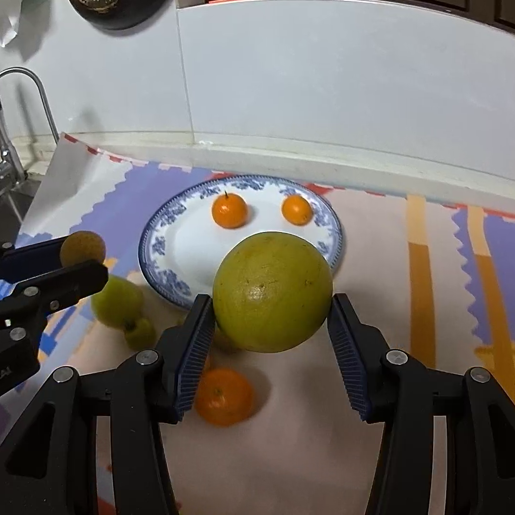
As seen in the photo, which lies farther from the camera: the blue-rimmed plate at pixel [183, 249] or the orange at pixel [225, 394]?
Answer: the blue-rimmed plate
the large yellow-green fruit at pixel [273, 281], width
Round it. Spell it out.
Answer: two inches
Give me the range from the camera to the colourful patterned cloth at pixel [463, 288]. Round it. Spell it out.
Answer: ten inches
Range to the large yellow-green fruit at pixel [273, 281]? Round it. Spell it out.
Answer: four inches
